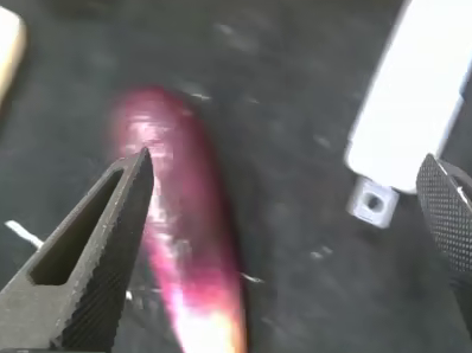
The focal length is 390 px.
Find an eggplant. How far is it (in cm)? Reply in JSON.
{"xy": [189, 239], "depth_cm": 16.6}
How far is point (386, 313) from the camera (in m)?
0.19
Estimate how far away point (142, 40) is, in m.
0.20
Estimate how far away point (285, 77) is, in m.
0.20
